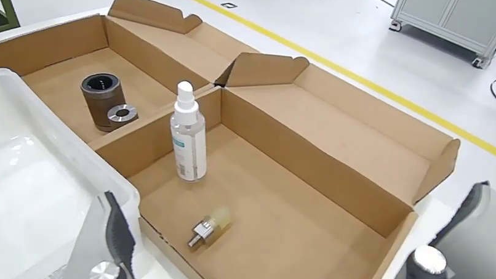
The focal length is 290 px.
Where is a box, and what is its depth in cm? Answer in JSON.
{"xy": [321, 172], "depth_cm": 39.9}
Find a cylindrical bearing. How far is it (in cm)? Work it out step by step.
Location: (102, 90)
Edges: (88, 107), (123, 94)
Size in pixels = sqrt((123 - 88)**2 + (107 - 94)**2) = 37 px
Real size ~ 4.8 cm
Distance from the camera = focal length * real size / size in pixels = 290 * 4.8 / 37 = 37.6 cm
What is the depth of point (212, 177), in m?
0.410
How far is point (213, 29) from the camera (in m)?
0.708
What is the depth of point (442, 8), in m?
2.107
